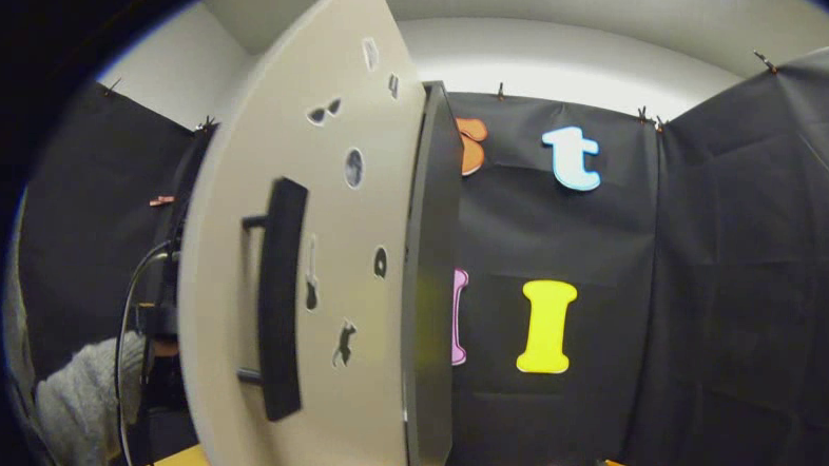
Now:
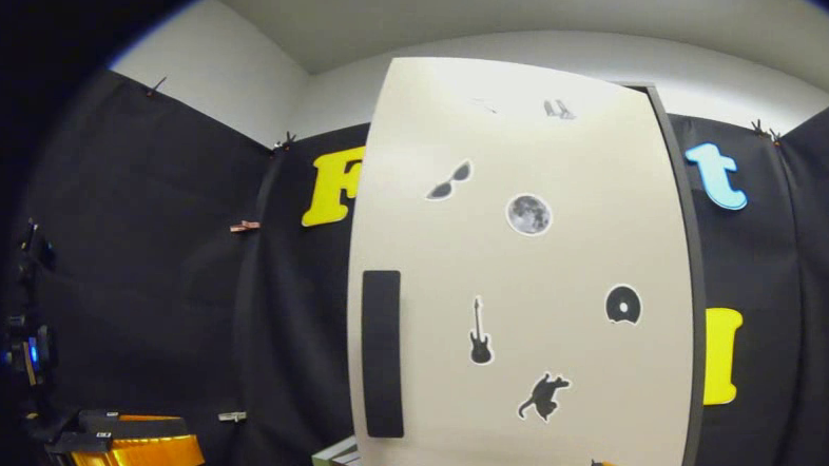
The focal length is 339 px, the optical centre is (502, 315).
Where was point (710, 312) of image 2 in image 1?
[542, 284]
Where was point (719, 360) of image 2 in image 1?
[547, 330]
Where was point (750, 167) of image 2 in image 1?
[618, 150]
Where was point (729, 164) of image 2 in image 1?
[590, 147]
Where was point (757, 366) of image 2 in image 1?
[593, 341]
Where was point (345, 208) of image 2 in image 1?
hidden
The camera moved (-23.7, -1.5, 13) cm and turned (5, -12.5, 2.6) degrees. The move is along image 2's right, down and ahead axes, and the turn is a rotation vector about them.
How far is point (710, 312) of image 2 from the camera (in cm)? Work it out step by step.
Match in image 1: (542, 284)
Lens distortion: too large to triangulate
Depth ≈ 75.8 cm
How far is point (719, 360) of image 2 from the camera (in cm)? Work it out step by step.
Match in image 1: (547, 330)
Lens distortion: too large to triangulate
Depth ≈ 74.7 cm
